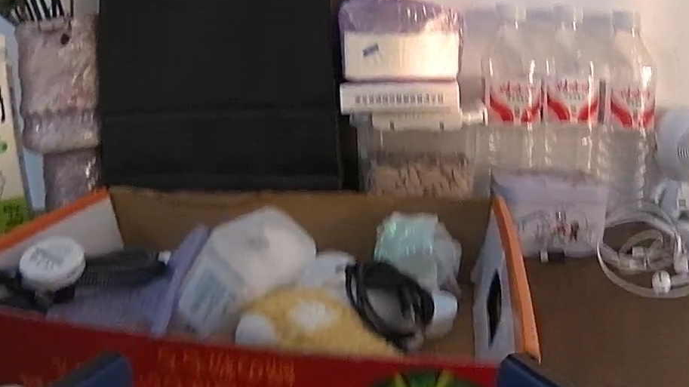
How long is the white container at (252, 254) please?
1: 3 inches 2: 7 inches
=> 1
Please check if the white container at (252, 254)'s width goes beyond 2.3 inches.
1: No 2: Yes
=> 1
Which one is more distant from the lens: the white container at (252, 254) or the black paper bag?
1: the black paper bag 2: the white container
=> 1
